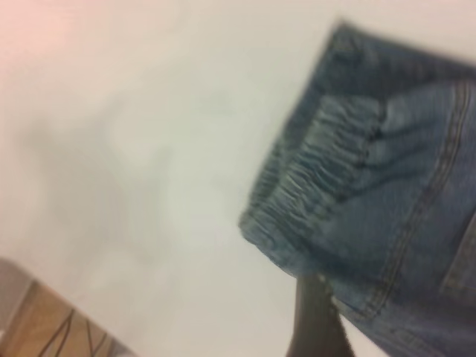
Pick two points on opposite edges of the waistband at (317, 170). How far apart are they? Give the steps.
Actual span ≈ 20.2 cm
Edge pixels: (260, 248), (408, 48)
Span in pixels = sqrt((408 - 260)^2 + (248 - 48)^2) = 249 px
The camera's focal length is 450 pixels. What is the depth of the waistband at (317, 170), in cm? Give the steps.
Distance = focal length * actual span / span in pixels = 450 * 20.2 / 249 = 36.5 cm
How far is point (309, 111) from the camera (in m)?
0.384
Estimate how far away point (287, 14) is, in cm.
38.5
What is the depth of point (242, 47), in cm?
39.6
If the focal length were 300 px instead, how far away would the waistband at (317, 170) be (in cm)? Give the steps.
Distance = focal length * actual span / span in pixels = 300 * 20.2 / 249 = 24.3 cm
